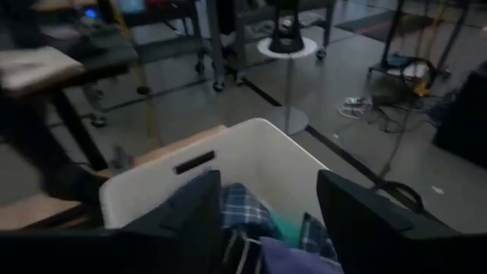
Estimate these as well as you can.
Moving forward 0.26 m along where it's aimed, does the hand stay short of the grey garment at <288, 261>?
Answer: no
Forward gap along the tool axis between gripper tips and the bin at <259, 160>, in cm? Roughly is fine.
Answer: Approx. 35 cm.
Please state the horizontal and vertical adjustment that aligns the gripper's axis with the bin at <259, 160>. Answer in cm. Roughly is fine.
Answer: The alignment correction needed for the bin at <259, 160> in the gripper's own frame is 2 cm to the right and 16 cm down.
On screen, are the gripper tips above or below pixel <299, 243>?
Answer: The gripper tips appear above pixel <299, 243> in the photo.
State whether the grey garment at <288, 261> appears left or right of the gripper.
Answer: The grey garment at <288, 261>? right.
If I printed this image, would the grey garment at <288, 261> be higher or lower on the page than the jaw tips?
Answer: In the image, the grey garment at <288, 261> appears lower than the jaw tips.
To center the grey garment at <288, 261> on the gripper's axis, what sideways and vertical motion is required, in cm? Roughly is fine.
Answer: It's 4 cm to the right and 19 cm down.
